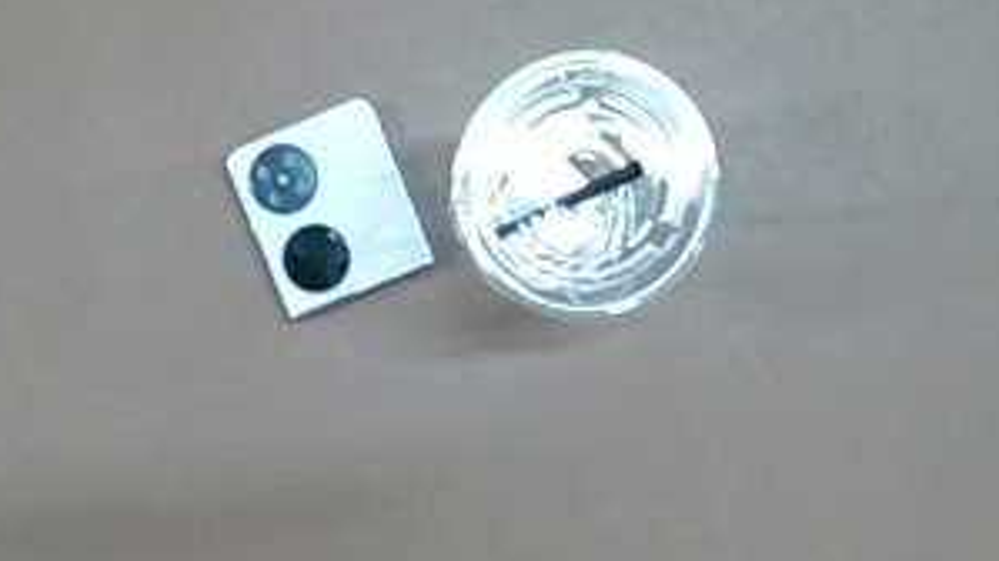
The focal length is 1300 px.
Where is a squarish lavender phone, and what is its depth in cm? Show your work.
Position in the image: (332, 215)
Endpoints: (294, 126), (364, 292)
Size in the image = sqrt((364 - 294)**2 + (292 - 126)**2) = 180 px
Actual size ~ 8.5 cm
Distance = focal length * actual size / size in the image = 1300 * 8.5 / 180 = 61.4 cm
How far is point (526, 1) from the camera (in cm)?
60.4
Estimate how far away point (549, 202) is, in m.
0.49
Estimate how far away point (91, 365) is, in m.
0.64
